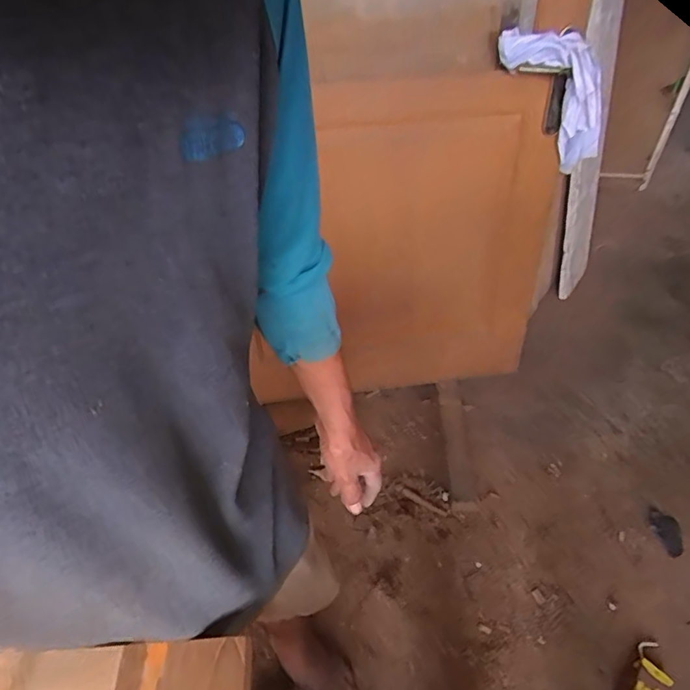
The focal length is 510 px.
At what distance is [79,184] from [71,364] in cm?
7.6

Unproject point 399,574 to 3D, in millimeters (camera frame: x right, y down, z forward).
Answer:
(131, 549, 1213)

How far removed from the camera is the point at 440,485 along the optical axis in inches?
52.80

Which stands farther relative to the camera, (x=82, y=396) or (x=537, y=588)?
(x=537, y=588)

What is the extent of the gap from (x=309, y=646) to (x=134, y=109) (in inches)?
44.44

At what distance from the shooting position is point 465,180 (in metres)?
1.35

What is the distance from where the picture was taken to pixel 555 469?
1390 mm

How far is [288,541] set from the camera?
0.54 m

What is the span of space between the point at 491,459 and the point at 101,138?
4.494ft

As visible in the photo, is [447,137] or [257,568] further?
[447,137]

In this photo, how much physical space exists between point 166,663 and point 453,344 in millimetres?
1158

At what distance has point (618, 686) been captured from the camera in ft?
3.54

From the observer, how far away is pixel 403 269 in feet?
5.06

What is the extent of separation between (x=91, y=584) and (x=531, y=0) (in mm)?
1342

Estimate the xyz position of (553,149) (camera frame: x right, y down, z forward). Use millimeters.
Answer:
(495, -464, 1203)

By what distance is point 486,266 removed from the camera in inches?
52.74

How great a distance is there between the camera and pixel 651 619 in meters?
1.15

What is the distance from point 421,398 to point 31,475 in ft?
4.39

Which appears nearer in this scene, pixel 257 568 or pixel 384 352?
pixel 257 568

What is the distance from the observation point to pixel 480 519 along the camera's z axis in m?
1.28

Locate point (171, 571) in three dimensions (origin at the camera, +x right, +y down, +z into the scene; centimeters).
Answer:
(-11.9, 15.6, 34.9)

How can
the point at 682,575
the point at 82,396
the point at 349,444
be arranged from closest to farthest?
1. the point at 82,396
2. the point at 349,444
3. the point at 682,575

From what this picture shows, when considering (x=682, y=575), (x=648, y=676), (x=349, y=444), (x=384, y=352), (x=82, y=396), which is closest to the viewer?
(x=82, y=396)
